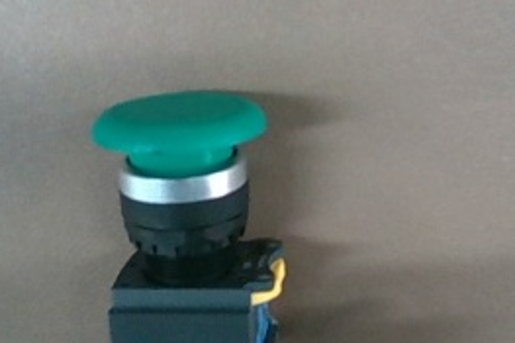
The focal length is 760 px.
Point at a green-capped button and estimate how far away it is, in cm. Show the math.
Pixel: (175, 136)
Edge pixels: (99, 144), (264, 124)
Apparent size = sqrt((264 - 99)^2 + (144 - 124)^2) = 166 px
Actual size: about 3.6 cm
Depth = focal length * actual size / apparent size = 760 * 3.6 / 166 = 16.5 cm
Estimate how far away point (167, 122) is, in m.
0.16
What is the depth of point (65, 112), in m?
0.19
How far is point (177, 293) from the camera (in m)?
0.17
